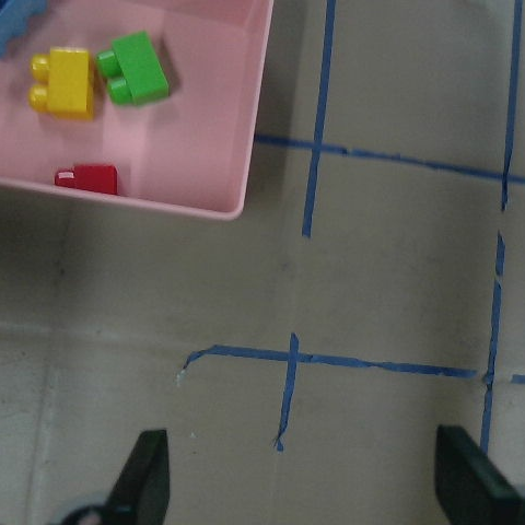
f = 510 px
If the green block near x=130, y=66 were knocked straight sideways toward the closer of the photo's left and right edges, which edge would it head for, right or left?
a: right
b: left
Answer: b
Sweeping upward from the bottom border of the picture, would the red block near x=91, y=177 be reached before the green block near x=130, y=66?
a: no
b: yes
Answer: b
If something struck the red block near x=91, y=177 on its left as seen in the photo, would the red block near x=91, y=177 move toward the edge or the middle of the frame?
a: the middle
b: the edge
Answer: a
